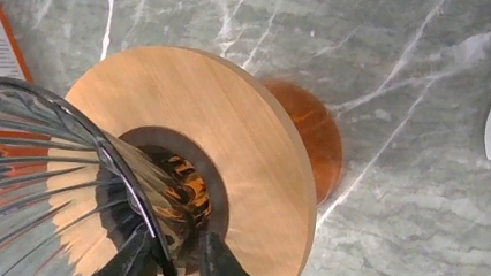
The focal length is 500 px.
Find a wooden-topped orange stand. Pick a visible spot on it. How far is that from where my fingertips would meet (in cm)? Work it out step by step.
Where the fingertips would meet: pixel (178, 241), depth ≈ 14.9 cm
Wooden-topped orange stand: pixel (173, 99), depth ≈ 18.4 cm
Forward = object depth − fingertip depth = 18.4 − 14.9 = 3.5 cm
Right of the fingertips ≈ -0.3 cm
Down from the fingertips ≈ -4.8 cm
Total distance = √(forward² + right² + down²) = √(3.5² + (-0.3)² + (-4.8)²) = 5.9 cm
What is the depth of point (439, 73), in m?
0.267
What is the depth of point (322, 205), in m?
0.313
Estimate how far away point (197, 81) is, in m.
0.178
